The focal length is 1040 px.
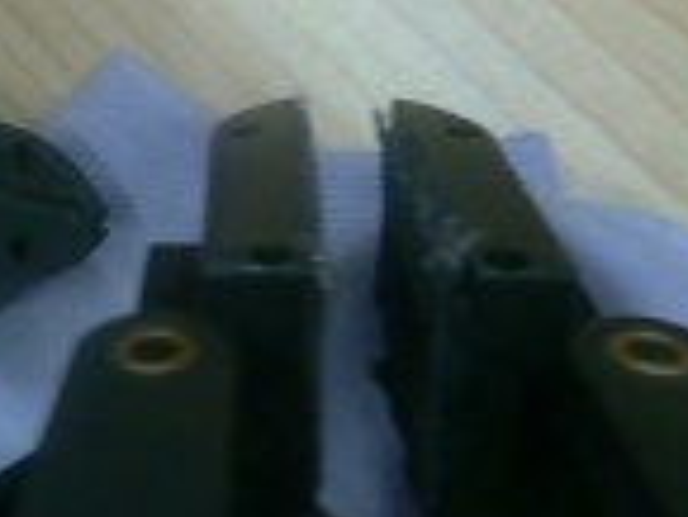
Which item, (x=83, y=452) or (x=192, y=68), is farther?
(x=192, y=68)

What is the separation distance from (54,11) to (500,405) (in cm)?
9.3

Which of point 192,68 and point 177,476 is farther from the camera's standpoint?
point 192,68

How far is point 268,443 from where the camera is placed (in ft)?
0.263

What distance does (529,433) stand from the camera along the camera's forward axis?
0.264ft

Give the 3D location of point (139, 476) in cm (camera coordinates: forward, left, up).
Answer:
(6.0, 1.2, -1.3)

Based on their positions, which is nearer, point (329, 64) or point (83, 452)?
point (83, 452)

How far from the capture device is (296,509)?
0.082 m

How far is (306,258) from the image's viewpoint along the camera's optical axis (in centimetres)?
7.8

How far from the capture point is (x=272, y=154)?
92 mm

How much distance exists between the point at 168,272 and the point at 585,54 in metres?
0.080

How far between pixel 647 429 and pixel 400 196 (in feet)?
0.114

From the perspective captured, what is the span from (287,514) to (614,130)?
0.080 metres

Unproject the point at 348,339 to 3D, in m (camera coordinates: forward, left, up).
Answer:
(0.108, 0.000, -0.008)

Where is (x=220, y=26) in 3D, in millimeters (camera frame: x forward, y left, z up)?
(142, 17, 33)

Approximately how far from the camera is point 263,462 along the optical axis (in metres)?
0.081

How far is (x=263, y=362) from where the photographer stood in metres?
0.079

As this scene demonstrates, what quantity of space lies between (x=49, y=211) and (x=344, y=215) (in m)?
0.033

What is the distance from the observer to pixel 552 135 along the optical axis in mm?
139

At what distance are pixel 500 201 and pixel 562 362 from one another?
0.016 metres

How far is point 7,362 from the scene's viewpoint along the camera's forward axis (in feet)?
0.353
